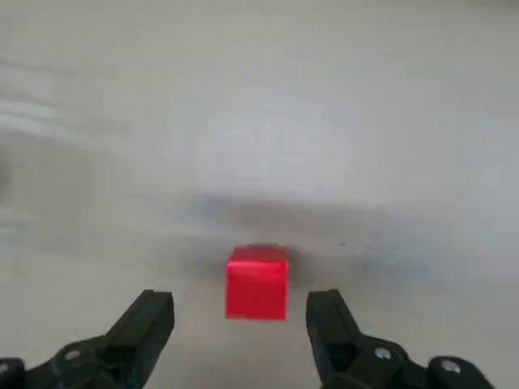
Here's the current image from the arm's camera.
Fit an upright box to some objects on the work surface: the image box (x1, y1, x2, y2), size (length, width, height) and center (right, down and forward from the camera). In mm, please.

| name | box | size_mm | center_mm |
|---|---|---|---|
| red cube | [226, 246, 289, 320] | [49, 48, 103] | [1, 76, 303] |

